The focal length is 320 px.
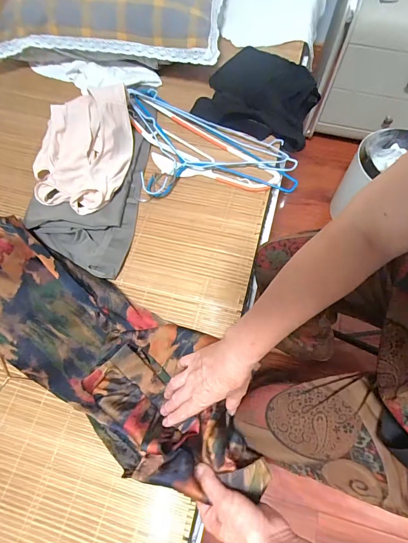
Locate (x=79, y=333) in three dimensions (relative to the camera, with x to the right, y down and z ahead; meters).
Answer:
(-0.209, 0.104, 0.543)

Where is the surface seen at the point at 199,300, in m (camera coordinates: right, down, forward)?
(-0.008, 0.050, 0.561)

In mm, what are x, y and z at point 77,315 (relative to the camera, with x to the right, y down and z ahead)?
(-216, 74, 551)

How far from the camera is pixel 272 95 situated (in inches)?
27.24

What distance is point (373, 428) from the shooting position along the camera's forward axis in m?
0.386

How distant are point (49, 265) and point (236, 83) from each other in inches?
21.15

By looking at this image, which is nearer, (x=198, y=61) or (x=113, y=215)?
(x=113, y=215)

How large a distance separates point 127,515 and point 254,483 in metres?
0.196

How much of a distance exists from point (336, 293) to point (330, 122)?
95.7 cm

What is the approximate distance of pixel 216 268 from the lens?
0.587m

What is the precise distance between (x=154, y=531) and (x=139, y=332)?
0.271 meters

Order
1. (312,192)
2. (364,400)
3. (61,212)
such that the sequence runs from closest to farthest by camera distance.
(364,400) < (61,212) < (312,192)

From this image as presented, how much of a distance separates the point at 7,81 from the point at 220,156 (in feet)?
1.867

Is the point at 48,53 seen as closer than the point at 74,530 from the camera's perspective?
No

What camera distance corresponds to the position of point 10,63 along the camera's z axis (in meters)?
0.797

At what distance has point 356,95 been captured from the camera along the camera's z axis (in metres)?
0.988

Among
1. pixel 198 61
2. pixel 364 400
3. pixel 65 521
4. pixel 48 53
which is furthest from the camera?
pixel 48 53

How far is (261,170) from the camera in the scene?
0.659 m

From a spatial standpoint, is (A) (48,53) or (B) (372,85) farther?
(B) (372,85)

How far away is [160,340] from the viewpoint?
531mm

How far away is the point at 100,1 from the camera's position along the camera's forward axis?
27.00 inches

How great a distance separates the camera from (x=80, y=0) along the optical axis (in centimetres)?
69.2

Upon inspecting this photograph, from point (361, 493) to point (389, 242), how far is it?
305 mm
